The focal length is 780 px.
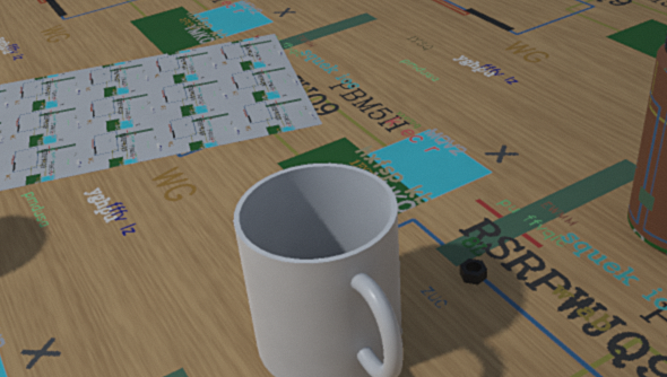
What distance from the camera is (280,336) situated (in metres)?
0.439

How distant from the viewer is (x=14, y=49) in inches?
35.17

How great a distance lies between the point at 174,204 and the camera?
0.621 metres

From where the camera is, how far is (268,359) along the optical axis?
464 millimetres

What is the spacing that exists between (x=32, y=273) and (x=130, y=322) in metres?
0.101

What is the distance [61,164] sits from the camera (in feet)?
2.241

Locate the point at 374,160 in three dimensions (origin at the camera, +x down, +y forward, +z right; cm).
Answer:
(-2.3, 65.1, 3.4)

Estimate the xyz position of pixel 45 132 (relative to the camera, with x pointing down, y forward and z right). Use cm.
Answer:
(-5.2, 73.1, -27.0)

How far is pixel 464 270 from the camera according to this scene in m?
0.521

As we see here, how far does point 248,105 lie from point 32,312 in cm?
29.6

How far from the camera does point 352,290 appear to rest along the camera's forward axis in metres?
0.415

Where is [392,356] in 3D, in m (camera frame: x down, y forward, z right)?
(0.086, 0.400, 0.030)

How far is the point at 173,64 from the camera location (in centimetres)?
82.8

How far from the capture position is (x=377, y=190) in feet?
1.500
